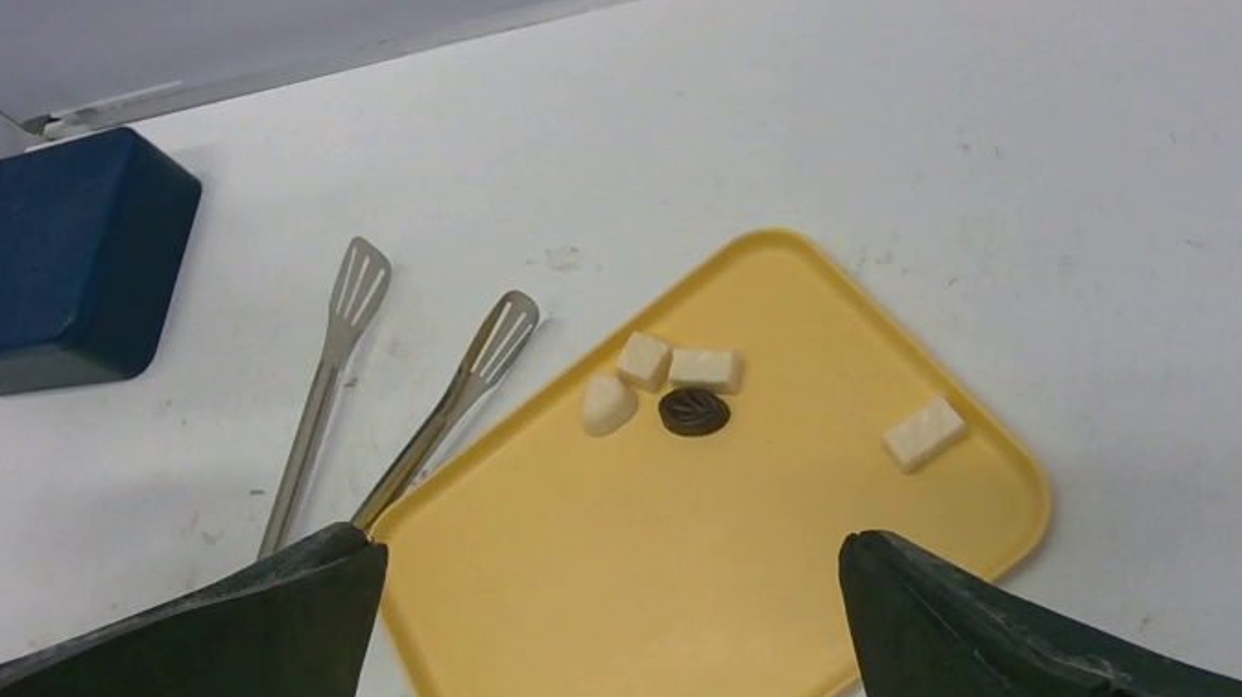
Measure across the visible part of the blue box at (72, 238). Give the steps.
True span ≈ 21.4 cm
Edge pixels: (13, 391), (114, 130)
Apparent span = √((114 − 13)² + (391 − 130)²) = 280 px
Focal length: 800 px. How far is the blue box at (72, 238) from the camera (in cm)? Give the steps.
Depth = focal length × true span / apparent span = 800 × 21.4 / 280 = 61.1 cm
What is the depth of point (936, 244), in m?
0.414
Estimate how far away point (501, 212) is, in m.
0.527
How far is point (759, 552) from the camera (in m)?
0.386
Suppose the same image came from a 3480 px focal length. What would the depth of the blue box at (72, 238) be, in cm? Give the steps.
Depth = focal length × true span / apparent span = 3480 × 21.4 / 280 = 266.0 cm
